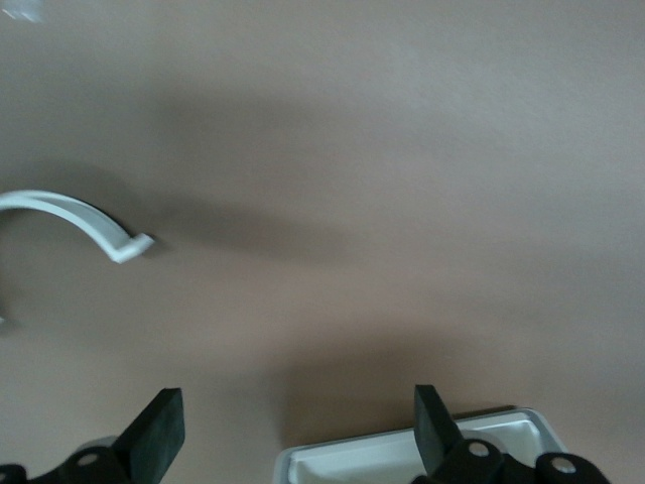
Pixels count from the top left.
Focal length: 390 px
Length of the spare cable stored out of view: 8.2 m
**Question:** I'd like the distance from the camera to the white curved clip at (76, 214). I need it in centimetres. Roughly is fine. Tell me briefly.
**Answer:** The white curved clip at (76, 214) sits about 31 centimetres away.

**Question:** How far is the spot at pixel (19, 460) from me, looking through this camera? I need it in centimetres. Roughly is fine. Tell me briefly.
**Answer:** 43 centimetres from the camera.

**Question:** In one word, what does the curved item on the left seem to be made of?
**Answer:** Plastic

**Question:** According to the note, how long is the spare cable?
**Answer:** It is 8.2 m long.

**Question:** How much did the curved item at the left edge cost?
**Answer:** The photo can't tell us its price.

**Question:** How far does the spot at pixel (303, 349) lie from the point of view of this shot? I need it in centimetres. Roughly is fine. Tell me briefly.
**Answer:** Roughly 38 centimetres.

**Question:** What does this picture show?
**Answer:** It shows a plain, shadowed grey-brown surface with a curved white piece at the left edge, a pale tray-like object at the bottom right, and black gripper fingers along the bottom.

